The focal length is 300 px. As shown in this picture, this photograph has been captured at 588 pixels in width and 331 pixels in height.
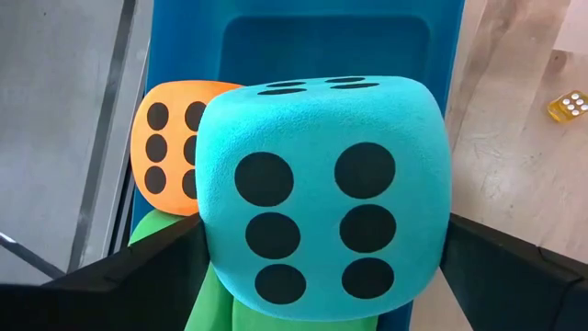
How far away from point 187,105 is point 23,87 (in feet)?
6.82

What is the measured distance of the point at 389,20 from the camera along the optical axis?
0.21 metres

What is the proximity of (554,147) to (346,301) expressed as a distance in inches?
6.88

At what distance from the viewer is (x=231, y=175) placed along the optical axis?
8.7 centimetres

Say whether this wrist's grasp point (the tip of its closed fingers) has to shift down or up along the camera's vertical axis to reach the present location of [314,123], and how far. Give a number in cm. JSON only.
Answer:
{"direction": "up", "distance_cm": 3.1}

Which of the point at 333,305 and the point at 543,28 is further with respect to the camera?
the point at 543,28

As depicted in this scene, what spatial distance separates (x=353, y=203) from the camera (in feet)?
0.29

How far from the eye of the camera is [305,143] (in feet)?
0.27

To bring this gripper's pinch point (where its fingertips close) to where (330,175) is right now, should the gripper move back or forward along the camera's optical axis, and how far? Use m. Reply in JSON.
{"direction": "back", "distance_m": 0.024}

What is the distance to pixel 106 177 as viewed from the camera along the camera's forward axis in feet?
4.66

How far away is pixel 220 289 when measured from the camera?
16.5 cm

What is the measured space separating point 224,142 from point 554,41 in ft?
0.70

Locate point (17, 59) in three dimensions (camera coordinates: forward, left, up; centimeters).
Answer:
(162.5, 153.5, 60.0)

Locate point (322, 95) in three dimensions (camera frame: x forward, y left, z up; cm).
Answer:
(8.5, -0.7, 2.1)

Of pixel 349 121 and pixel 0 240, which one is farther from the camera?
pixel 0 240

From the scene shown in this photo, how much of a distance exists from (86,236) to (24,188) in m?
0.53

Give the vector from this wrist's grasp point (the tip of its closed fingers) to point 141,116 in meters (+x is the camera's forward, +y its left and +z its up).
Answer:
(0.070, 0.104, 0.051)

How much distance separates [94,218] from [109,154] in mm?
329

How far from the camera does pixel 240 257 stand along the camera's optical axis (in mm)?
95

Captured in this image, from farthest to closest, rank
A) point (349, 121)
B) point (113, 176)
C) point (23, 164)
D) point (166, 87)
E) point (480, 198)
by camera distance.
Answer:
point (23, 164) > point (113, 176) > point (480, 198) > point (166, 87) > point (349, 121)

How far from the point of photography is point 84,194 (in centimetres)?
147.4

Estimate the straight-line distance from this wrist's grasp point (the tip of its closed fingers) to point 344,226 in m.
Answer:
0.02

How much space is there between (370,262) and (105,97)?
5.470ft

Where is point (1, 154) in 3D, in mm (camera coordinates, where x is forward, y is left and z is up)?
(1678, 1681, 81)

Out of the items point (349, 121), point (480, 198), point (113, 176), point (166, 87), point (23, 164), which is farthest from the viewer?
point (23, 164)

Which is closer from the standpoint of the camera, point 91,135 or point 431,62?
point 431,62

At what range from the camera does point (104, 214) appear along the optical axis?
1.43m
